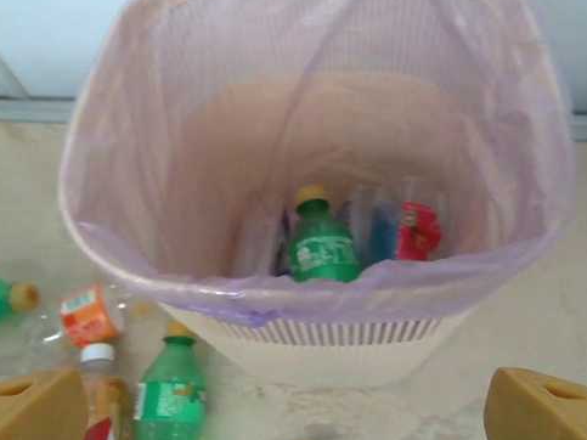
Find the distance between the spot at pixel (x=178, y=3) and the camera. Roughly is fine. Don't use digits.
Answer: thirty-three centimetres
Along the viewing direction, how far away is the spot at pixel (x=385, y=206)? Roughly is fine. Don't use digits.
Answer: forty-two centimetres
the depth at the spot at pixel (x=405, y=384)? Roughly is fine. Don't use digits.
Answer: forty-five centimetres
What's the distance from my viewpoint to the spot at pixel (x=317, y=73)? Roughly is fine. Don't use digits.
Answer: thirty-nine centimetres
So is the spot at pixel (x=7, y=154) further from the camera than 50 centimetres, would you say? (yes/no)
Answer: yes
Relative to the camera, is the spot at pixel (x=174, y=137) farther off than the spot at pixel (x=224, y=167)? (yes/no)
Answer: no
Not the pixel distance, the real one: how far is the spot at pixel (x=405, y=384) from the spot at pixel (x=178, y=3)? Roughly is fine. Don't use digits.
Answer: thirty-eight centimetres
